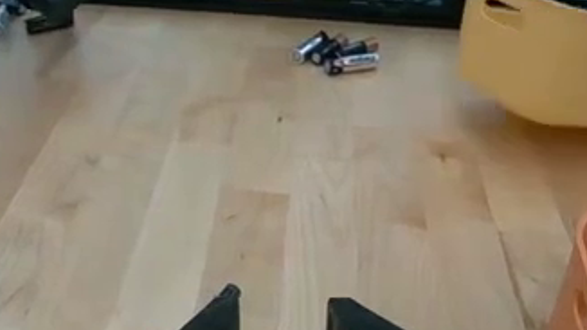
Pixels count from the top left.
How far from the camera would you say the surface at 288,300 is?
Maybe 33.9 cm.
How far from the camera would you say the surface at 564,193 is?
Maybe 43.9 cm.
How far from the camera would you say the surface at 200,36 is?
Maybe 59.3 cm.
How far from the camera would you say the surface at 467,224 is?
Maybe 40.4 cm.
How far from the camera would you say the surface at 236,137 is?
Maybe 46.3 cm.
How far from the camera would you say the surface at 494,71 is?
Maybe 47.2 cm.
